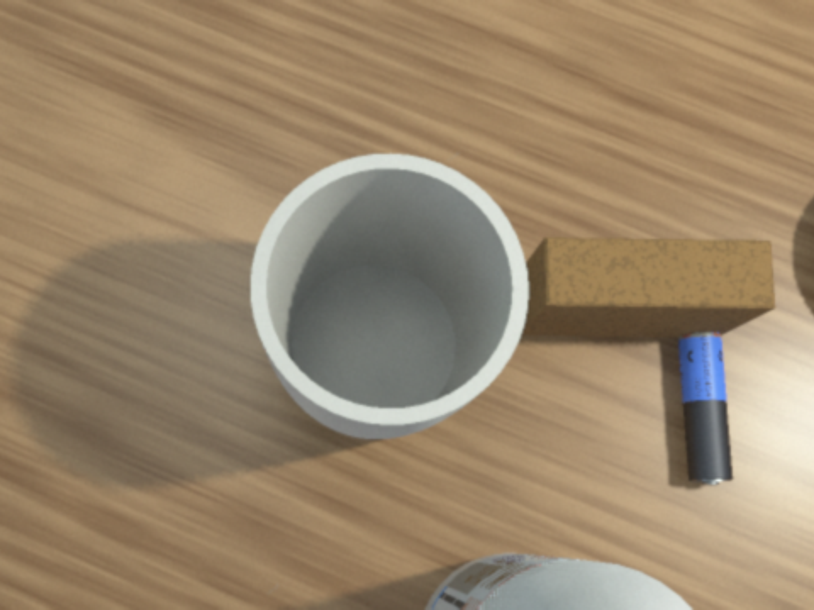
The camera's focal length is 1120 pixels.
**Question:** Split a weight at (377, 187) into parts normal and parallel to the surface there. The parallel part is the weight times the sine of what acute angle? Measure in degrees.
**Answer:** 90

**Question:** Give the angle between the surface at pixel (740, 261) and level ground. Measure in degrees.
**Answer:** 0

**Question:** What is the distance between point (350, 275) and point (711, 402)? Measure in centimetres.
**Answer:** 13.0

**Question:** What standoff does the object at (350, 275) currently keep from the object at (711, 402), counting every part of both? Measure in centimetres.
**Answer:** 7.2

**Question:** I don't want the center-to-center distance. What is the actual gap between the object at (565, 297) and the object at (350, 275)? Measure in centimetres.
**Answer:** 1.4

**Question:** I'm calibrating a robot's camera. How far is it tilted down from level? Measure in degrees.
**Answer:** 78

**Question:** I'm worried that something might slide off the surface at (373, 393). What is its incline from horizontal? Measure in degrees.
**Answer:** 0

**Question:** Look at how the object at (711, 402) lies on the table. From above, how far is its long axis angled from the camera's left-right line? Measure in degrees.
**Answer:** 89

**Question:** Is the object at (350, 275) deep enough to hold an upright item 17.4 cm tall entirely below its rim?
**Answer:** no

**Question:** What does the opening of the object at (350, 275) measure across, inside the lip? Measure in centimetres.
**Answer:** 6.6

